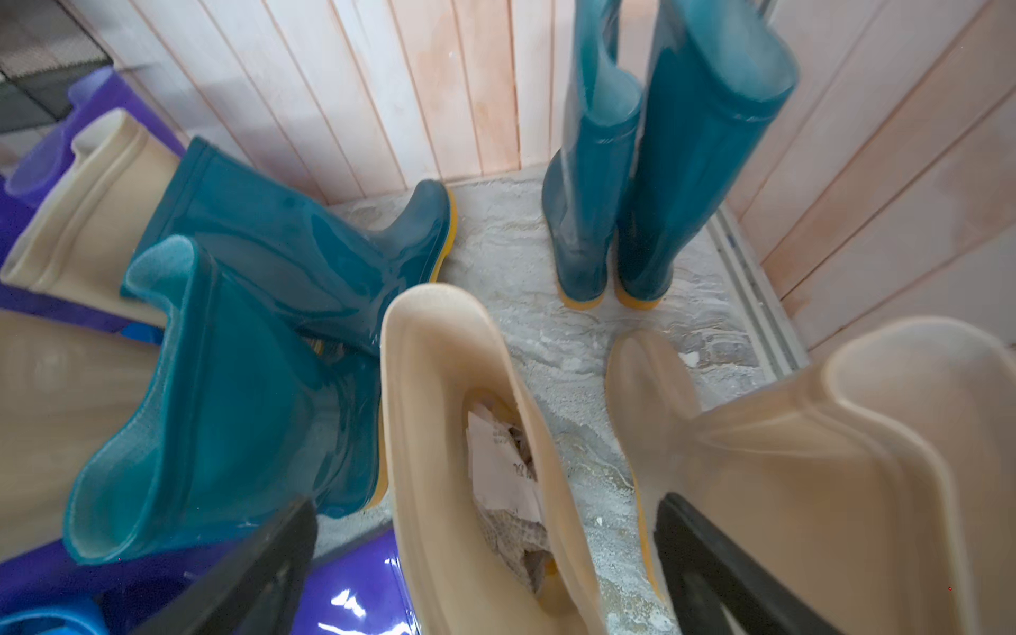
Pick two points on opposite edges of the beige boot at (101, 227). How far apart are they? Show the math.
True span ≈ 14.8 cm
Endpoints: (80, 304), (133, 118)
Apparent span = sqrt((133 - 80)^2 + (304 - 118)^2) = 193 px
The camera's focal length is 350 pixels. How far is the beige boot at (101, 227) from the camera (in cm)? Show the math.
Depth = focal length * true span / apparent span = 350 * 14.8 / 193 = 26.8 cm
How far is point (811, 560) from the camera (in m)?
0.14
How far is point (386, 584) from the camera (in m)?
0.33
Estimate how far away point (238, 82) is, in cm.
48.0
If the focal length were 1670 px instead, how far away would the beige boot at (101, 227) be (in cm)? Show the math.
Depth = focal length * true span / apparent span = 1670 * 14.8 / 193 = 128.1 cm
